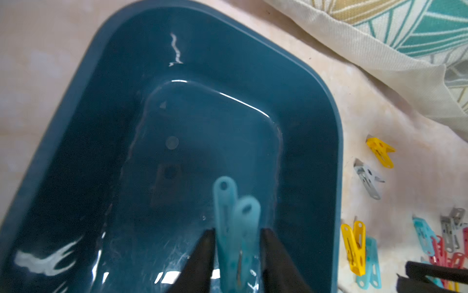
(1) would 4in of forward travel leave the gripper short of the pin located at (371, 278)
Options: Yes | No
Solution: No
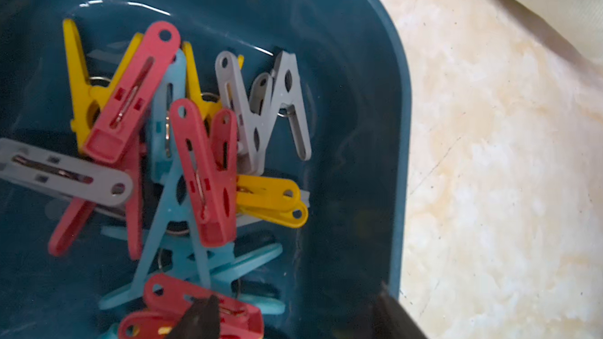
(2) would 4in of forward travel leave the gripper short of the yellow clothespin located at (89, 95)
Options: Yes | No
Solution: No
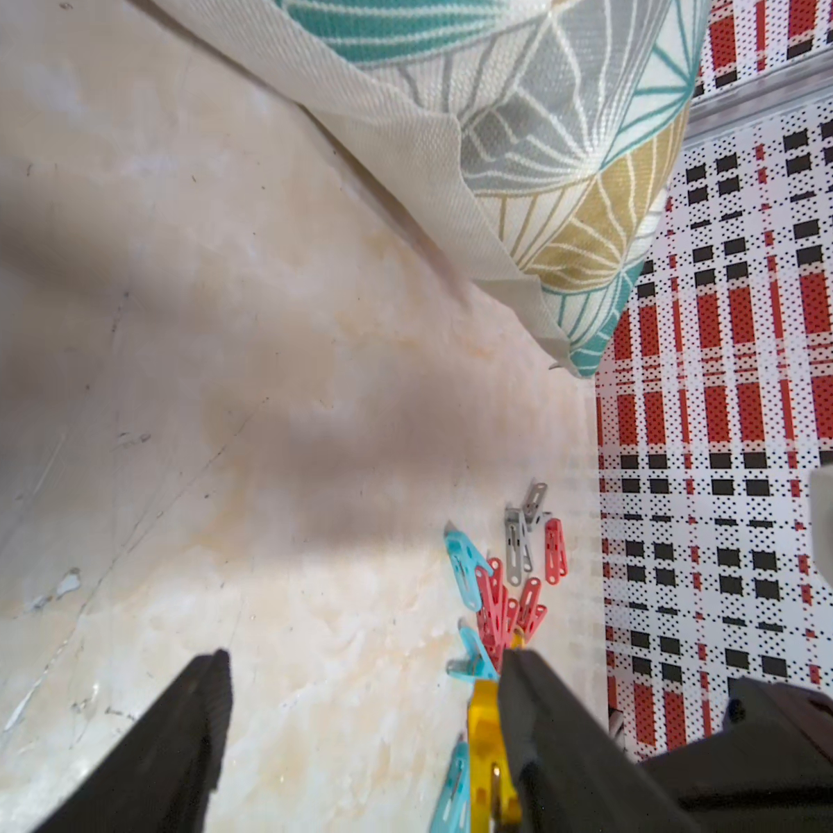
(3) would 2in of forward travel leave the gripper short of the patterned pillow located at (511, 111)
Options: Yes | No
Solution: Yes
